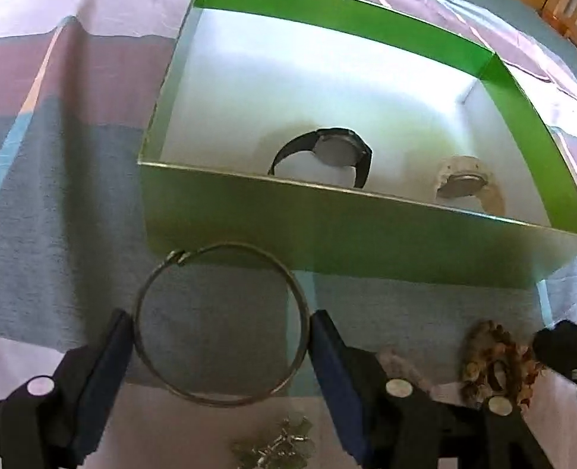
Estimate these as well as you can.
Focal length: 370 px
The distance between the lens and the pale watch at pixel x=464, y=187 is 234 millimetres.
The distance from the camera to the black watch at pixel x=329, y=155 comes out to 230 millimetres.
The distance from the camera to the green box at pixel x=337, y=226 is 155 millimetres.
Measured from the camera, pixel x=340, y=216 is 148 millimetres away.
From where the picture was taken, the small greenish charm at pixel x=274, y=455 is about 144 millimetres away.
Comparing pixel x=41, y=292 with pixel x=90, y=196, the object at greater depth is pixel x=90, y=196.
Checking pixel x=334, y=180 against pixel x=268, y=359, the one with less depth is pixel x=268, y=359.
